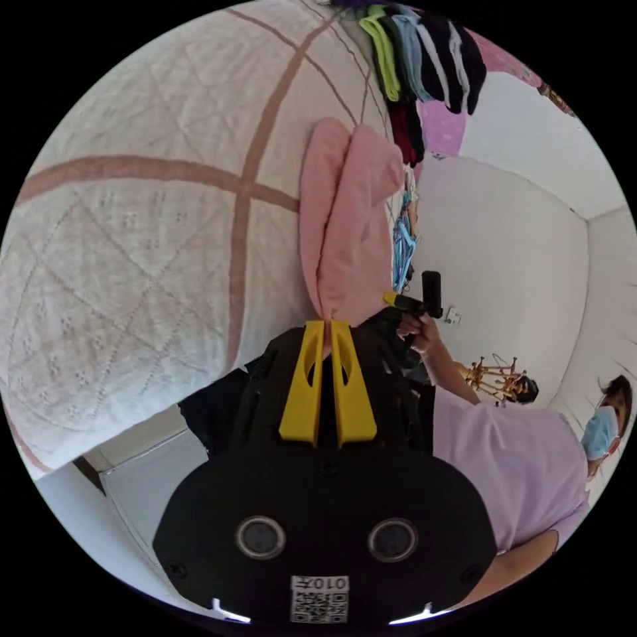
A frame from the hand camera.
Which one is farther, camera-wise: the surface at column 264, row 184 or the surface at column 263, row 412? Use a full sentence.
Answer: Depth comparison of the surface at column 264, row 184 and the surface at column 263, row 412: the farther is the surface at column 264, row 184.
Would the surface at column 285, row 243 be more than 8 cm from the camera in this shot? Answer yes or no.
Answer: yes
Straight-line distance, the surface at column 265, row 439 to the surface at column 297, row 226 (centimeters)? Use a full sentence.
Answer: The distance separating the surface at column 265, row 439 and the surface at column 297, row 226 is roughly 17.1 cm.
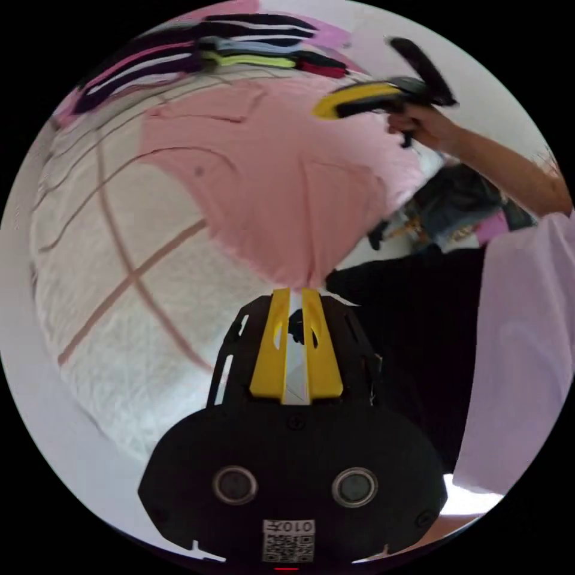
Which one is farther, camera-wise: the surface at column 212, row 222 or the surface at column 326, row 215? Use a full sentence.
Answer: Depth comparison of the surface at column 212, row 222 and the surface at column 326, row 215: the farther is the surface at column 326, row 215.
Would the surface at column 201, row 257 be more than 10 cm from the camera in this shot? Answer yes or no.
Answer: yes
Straight-line distance, the surface at column 316, row 162 to the surface at column 201, row 257 (centimeters)? Use a full sentence.
Answer: The distance separating the surface at column 316, row 162 and the surface at column 201, row 257 is roughly 26.6 cm.
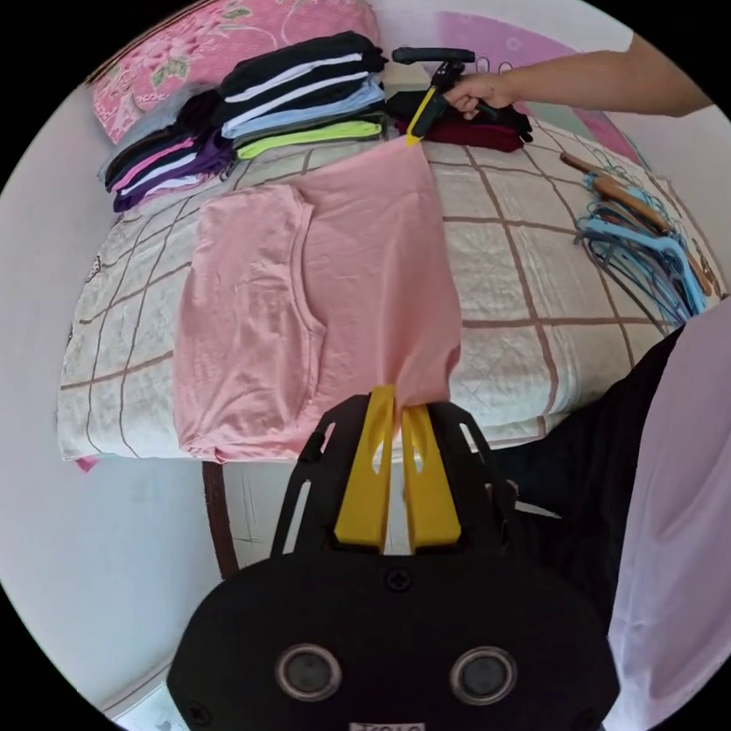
Which one is farther, camera-wise: the surface at column 295, row 385 or the surface at column 225, row 564? Use a full sentence.
Answer: Depth comparison of the surface at column 295, row 385 and the surface at column 225, row 564: the farther is the surface at column 225, row 564.
Would the surface at column 462, row 249 be more than 20 cm from the camera in this shot? Answer yes or no.
Answer: yes
Straight-line distance, the surface at column 462, row 249 to the surface at column 237, row 554 (centimeters)? Use a full sentence.
Answer: The distance separating the surface at column 462, row 249 and the surface at column 237, row 554 is roughly 169.0 cm.
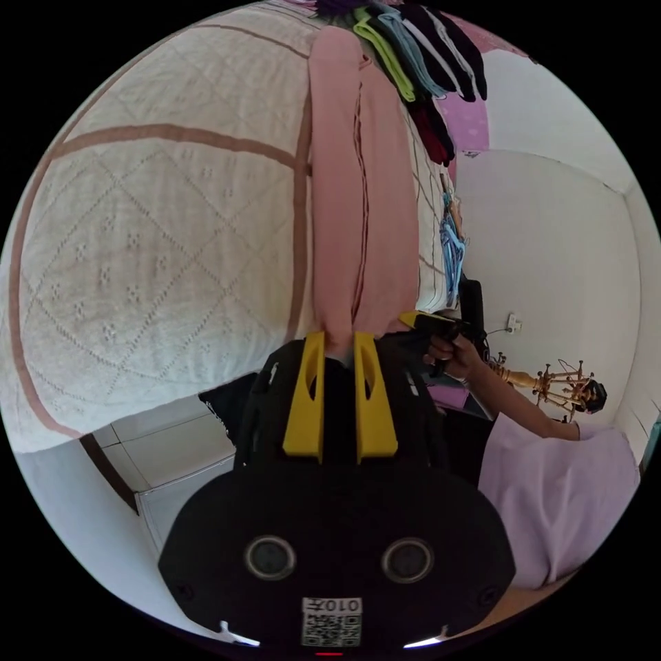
Which one is farther, camera-wise: the surface at column 301, row 208 or the surface at column 175, row 320? Use a full sentence.
Answer: Depth comparison of the surface at column 301, row 208 and the surface at column 175, row 320: the farther is the surface at column 301, row 208.
Would the surface at column 217, row 251 be more than 6 cm from the camera in this shot? Answer yes or no.
Answer: yes
Straight-line distance, the surface at column 208, row 182 to the surface at column 250, row 350 (centimeters)? Use a full sentence.
Answer: The distance separating the surface at column 208, row 182 and the surface at column 250, row 350 is roughly 11.4 cm.
